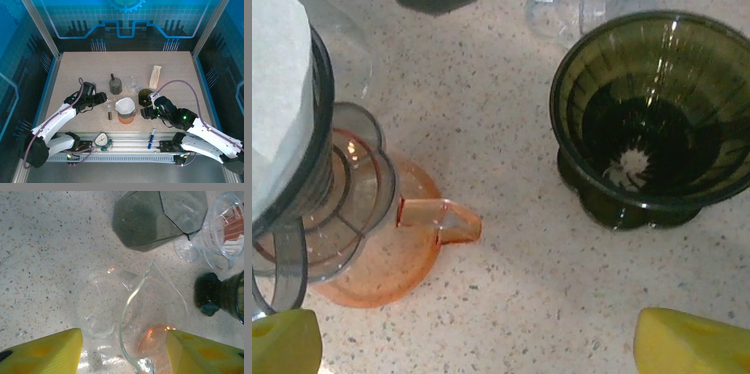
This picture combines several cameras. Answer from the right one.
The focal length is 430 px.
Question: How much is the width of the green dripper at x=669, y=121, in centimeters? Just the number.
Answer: 12.0

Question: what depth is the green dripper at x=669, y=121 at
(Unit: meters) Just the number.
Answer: 0.253

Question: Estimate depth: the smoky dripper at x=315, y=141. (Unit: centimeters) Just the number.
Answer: 13.0

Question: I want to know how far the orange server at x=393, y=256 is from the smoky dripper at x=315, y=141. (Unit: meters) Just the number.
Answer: 0.160

